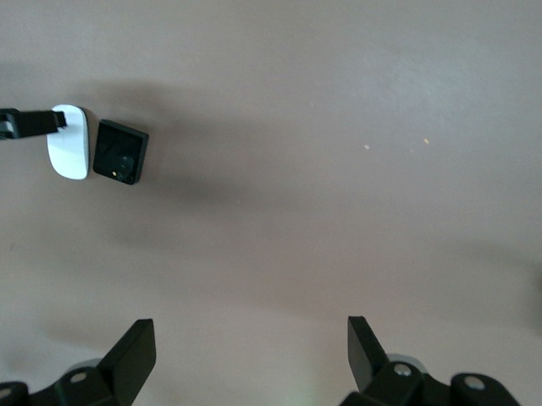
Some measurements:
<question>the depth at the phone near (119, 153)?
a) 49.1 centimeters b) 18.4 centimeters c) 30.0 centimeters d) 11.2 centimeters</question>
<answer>a</answer>
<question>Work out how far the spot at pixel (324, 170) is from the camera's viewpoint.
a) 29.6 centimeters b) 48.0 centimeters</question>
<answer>b</answer>
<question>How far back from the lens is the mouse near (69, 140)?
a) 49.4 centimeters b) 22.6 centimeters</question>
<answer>a</answer>
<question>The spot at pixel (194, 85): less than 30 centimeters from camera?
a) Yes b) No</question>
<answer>b</answer>
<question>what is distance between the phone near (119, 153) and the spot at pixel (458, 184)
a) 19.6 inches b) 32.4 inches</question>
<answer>a</answer>
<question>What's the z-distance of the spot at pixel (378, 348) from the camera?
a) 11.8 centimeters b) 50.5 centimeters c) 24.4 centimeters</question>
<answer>a</answer>
